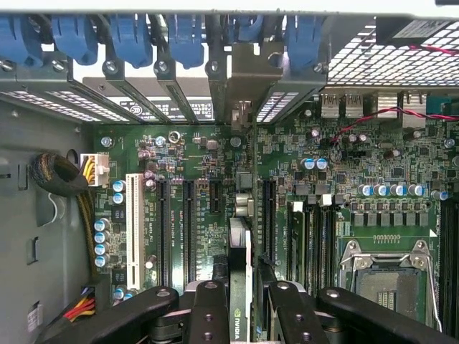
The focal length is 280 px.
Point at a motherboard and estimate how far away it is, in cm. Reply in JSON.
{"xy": [338, 207], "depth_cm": 20.9}
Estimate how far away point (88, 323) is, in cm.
8.1
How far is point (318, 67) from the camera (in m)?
0.110
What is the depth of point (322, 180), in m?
0.222
